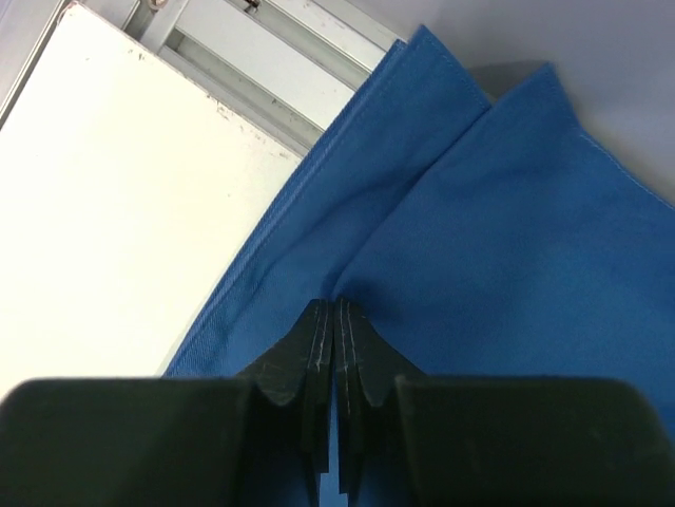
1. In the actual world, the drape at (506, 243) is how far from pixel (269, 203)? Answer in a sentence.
It comes to 88 mm.
